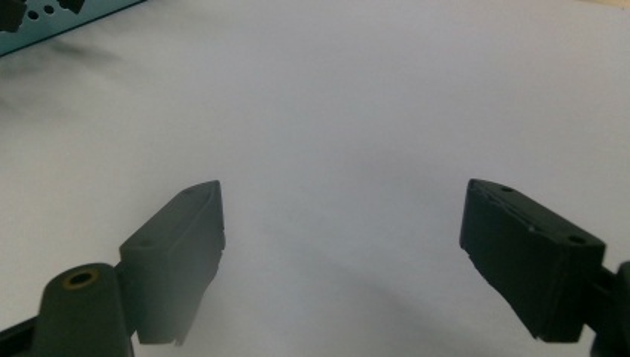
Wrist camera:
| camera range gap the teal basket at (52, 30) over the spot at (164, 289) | 26.4 centimeters. |
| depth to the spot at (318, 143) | 20.2 centimeters. |
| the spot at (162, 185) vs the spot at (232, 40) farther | The spot at (232, 40). |
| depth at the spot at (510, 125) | 19.7 centimeters. |
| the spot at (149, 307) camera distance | 6.6 centimeters. |
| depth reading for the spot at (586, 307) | 6.6 centimeters. |
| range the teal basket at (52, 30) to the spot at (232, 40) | 19.7 centimeters. |
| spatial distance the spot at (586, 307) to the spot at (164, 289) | 8.7 centimeters. |
